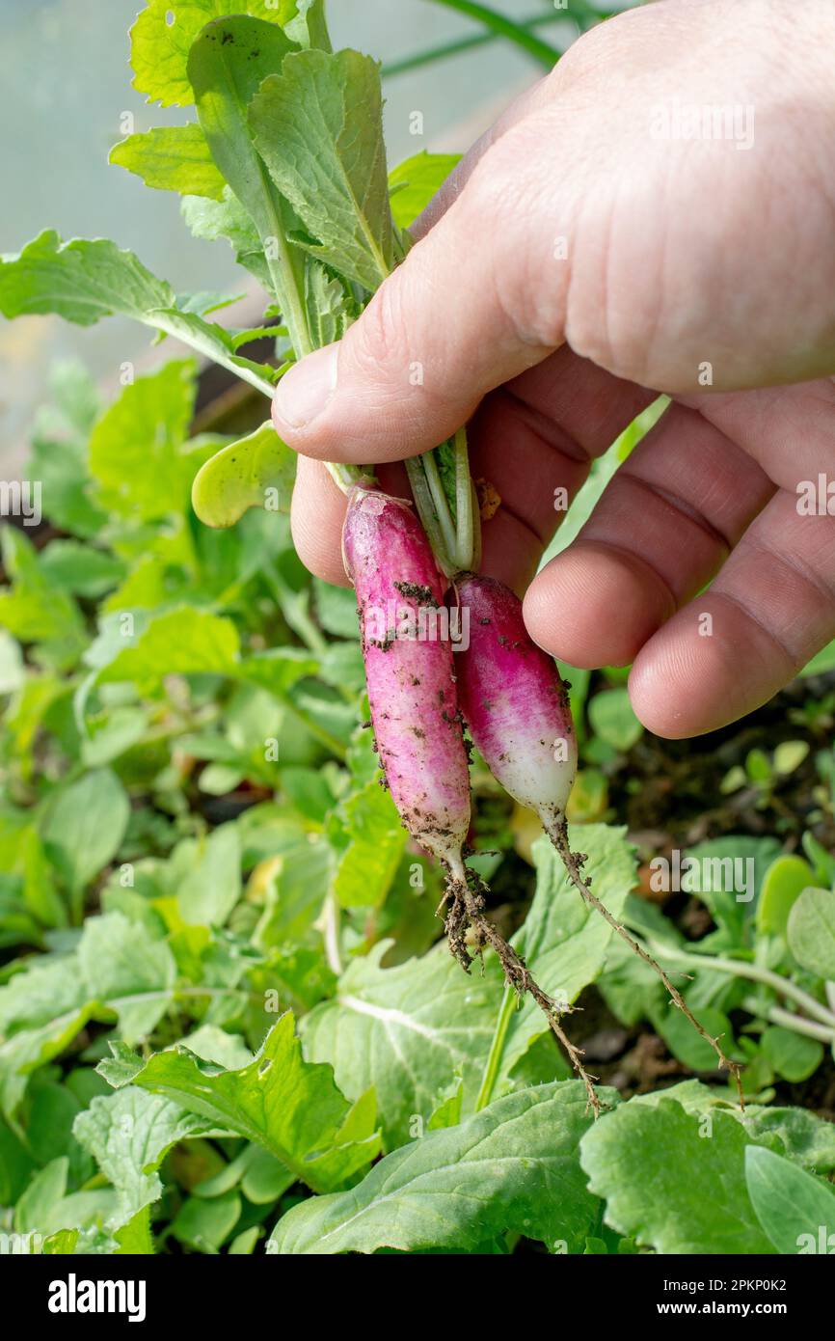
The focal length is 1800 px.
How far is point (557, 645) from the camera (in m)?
0.313
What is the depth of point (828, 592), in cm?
32.4
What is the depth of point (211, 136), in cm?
30.8
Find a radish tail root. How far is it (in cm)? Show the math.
Position in the image: (594, 901)
Opposite edges: (543, 818), (744, 1106)
Size in the image = sqrt((744 - 543)^2 + (1106 - 818)^2) = 351 px
Real size: about 6.0 cm
Distance = focal length * real size / size in the image = 1800 * 6.0 / 351 = 30.8 cm
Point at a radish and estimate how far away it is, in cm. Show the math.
Position in the image: (533, 742)
Opposite edges: (461, 577), (742, 1104)
Size in the image = sqrt((742 - 461)^2 + (1104 - 577)^2) = 597 px
Real size: about 10.4 cm
Distance = focal length * real size / size in the image = 1800 * 10.4 / 597 = 31.4 cm
